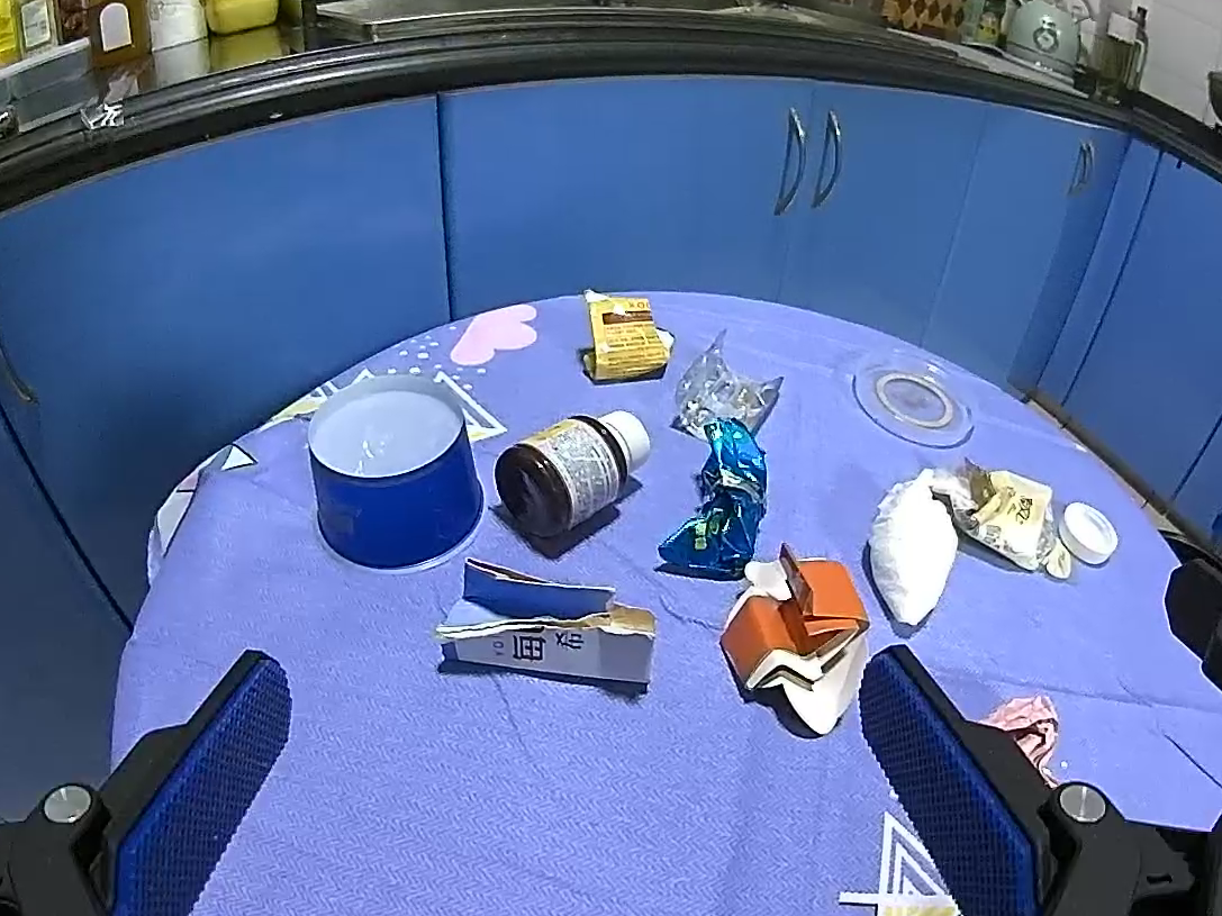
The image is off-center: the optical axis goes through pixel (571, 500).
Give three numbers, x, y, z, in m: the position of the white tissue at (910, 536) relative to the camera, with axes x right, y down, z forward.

(0.157, 0.030, 0.295)

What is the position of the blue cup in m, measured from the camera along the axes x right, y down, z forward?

(-0.070, 0.008, 0.274)

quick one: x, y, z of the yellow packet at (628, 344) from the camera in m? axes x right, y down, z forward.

(0.033, -0.075, 0.401)

